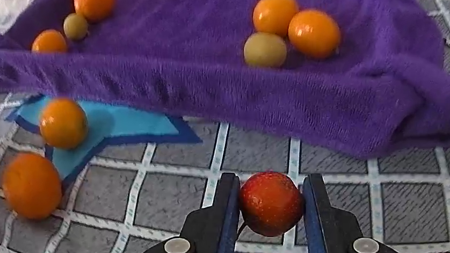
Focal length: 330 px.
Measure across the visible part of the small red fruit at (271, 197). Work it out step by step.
Actual size ≈ 2.3 cm
Opposite edges: (271, 171), (271, 237)
Size in pixels = 237 - 171 = 66 px
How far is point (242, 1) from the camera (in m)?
0.282
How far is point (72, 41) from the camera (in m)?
0.260
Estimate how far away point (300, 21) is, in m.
0.215
